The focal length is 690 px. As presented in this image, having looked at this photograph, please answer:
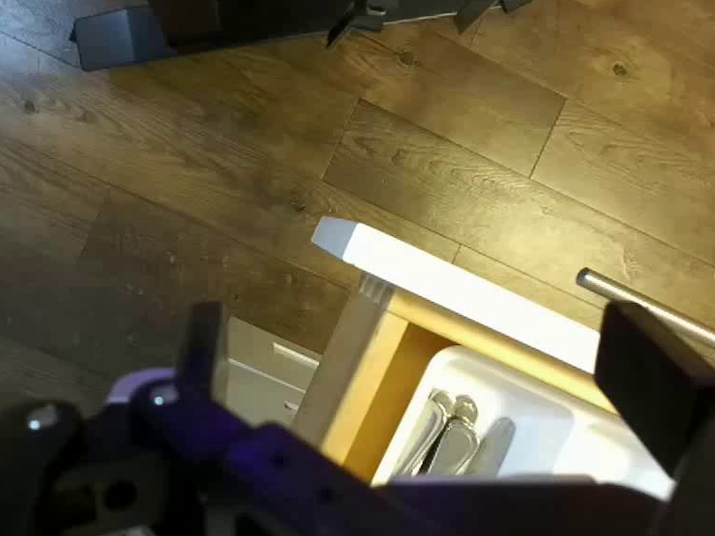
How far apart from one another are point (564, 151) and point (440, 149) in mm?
213

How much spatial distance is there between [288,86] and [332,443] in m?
0.864

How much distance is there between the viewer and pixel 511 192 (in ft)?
3.941

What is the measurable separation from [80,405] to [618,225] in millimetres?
959

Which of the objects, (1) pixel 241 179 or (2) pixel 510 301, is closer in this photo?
(2) pixel 510 301

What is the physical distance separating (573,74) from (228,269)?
0.665 meters

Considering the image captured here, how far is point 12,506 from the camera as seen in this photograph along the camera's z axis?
8.5cm

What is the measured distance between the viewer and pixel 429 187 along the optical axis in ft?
3.860

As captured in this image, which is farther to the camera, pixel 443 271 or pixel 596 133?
pixel 596 133

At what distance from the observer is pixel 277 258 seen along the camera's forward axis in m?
1.142

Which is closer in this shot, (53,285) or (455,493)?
(455,493)

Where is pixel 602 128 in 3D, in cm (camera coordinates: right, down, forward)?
(41.2, -23.7, 121.9)

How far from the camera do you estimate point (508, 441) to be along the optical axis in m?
0.423

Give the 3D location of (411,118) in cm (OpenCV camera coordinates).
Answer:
(8.8, -25.0, 116.1)

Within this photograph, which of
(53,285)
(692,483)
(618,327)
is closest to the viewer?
(692,483)

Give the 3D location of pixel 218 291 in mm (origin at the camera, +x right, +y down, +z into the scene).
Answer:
(-231, 38, 1129)

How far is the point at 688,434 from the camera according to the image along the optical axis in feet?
0.441

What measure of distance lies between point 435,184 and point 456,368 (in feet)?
2.648

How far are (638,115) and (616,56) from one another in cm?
10.5

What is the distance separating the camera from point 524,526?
9.2 cm

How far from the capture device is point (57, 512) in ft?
0.294

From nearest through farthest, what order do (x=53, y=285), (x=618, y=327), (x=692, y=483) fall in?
(x=692, y=483) → (x=618, y=327) → (x=53, y=285)

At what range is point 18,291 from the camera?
42.08 inches
